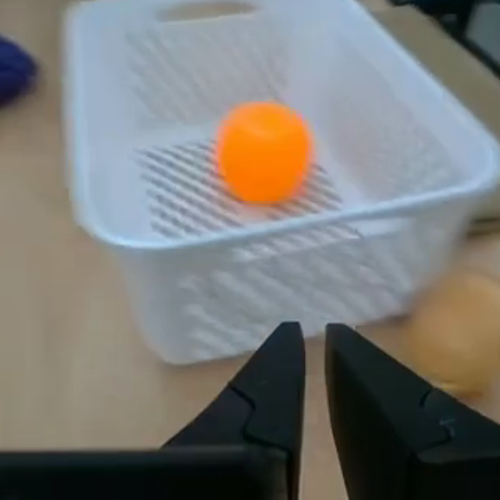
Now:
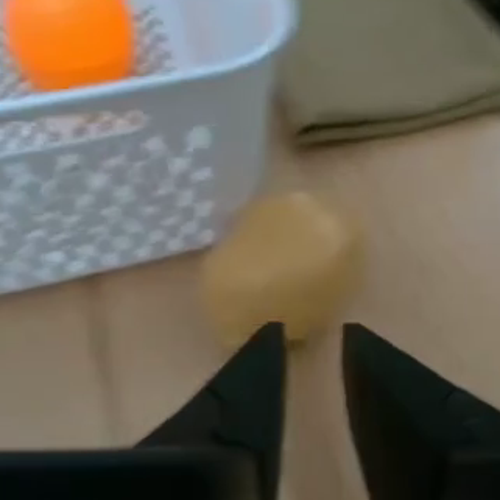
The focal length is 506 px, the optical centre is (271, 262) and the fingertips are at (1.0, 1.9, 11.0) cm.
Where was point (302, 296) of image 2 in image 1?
[491, 349]
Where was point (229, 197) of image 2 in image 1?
[417, 280]
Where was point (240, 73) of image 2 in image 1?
[458, 195]
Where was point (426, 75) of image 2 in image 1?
out of view
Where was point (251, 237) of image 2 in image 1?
[445, 307]
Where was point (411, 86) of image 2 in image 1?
out of view
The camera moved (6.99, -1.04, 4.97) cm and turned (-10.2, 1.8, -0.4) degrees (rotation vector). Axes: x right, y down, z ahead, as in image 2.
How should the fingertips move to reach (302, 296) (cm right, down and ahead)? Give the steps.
In image 1: (491, 349)
Lens distortion: small
Corrected for the turn = (491, 349) rotated by (10.2, -1.8, 0.4) degrees = (469, 259)
Disparity in x = 469 - 302 = 167 px
Pixels from centre = 469 - 271 = 198 px
Depth = (focal length * move right - pixels from centre * move ahead) / disparity = (506 * 6.99 - 198 * 4.97) / 167 = (3536.94 - 984.06) / 167 = 2552.88 / 167 = 15.3 cm
Right of the camera = (x - centre x) * depth / focal length = (302 - 271) * 15.3 / 506 = 0.9 cm
Down from the camera = (y - centre y) * depth / focal length = (296 - 262) * 15.3 / 506 = 1.0 cm
Offset = (right, down, depth) - fingertips = (0.9, 1.0, 15.3) - (1.0, 1.9, 11.0) = (-0.1, -0.9, 4.3) cm
Between the fingers? no
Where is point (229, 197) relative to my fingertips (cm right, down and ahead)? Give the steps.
In image 1: (417, 280)
Lens distortion: small
Corrected for the turn = (417, 280) rotated by (10.2, -1.8, 0.4) degrees = (401, 191)
Disparity in x = 401 - 229 = 172 px
Pixels from centre = 401 - 271 = 130 px
Depth = (focal length * move right - pixels from centre * move ahead) / disparity = (506 * 6.99 - 130 * 4.97) / 172 = (3536.94 - 646.1) / 172 = 2890.84 / 172 = 16.8 cm
Right of the camera = (x - centre x) * depth / focal length = (229 - 271) * 16.8 / 506 = -1.4 cm
Down from the camera = (y - centre y) * depth / focal length = (197 - 262) * 16.8 / 506 = -2.2 cm
Offset = (right, down, depth) - fingertips = (-1.4, -2.2, 16.8) - (1.0, 1.9, 11.0) = (-2.4, -4.1, 5.8) cm
Between the fingers? no
